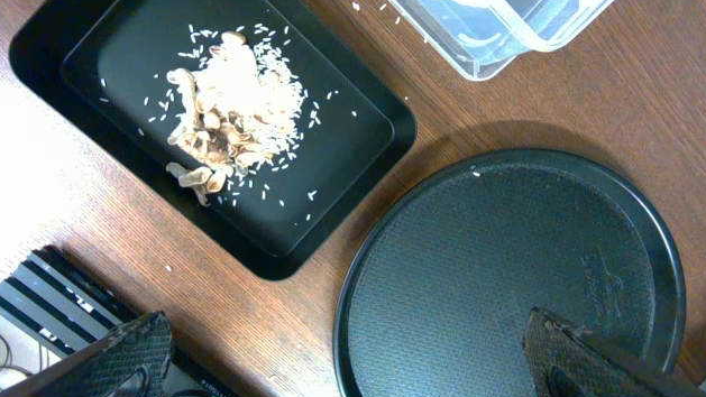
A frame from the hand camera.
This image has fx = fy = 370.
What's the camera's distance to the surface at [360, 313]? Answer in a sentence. Measured from the camera, the surface at [360, 313] is 353 millimetres away.
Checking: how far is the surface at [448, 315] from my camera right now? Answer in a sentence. Seen from the camera, the surface at [448, 315] lies at a depth of 366 millimetres.
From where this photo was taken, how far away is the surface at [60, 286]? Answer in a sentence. The distance from the camera to the surface at [60, 286] comes out to 311 millimetres.
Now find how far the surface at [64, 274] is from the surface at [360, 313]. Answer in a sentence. The surface at [64, 274] lies at a distance from the surface at [360, 313] of about 265 millimetres.
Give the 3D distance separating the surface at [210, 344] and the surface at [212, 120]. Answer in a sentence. The actual distance between the surface at [210, 344] and the surface at [212, 120] is close to 210 millimetres.
